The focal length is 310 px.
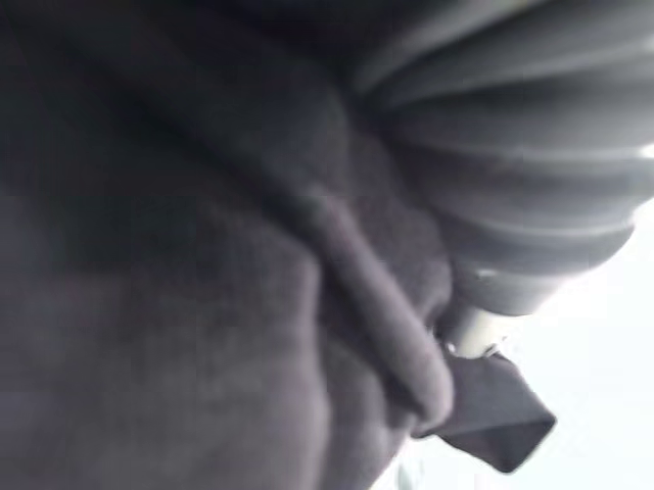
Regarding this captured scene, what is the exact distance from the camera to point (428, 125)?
0.07 metres

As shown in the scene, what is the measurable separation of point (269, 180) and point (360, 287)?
0.03 m

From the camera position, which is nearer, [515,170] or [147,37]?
[147,37]

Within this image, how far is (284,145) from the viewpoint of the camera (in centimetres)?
6.7

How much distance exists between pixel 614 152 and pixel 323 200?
0.07 meters

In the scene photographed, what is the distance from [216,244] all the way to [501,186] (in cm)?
7.7

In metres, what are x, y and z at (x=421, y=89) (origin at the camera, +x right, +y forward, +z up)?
(0.019, 0.070, 0.038)

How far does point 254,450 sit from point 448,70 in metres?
0.09

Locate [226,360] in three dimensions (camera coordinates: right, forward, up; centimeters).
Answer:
(-2.2, 6.1, -2.1)

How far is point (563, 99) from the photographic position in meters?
0.07

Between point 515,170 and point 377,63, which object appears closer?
point 377,63

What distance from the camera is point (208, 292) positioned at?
0.06 m

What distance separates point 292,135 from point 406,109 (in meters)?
0.03

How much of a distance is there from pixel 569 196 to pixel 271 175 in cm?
9.1

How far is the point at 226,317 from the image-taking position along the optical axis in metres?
0.06

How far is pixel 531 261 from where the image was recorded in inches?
3.74

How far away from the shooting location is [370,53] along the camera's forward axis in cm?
6.5

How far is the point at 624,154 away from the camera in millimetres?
73

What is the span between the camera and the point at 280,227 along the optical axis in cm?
7.0

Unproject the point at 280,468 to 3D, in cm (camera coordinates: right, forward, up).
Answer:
(-1.1, 6.3, -4.4)
